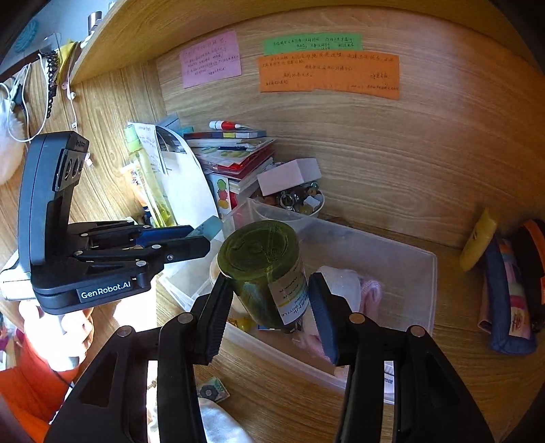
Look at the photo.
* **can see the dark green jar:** True
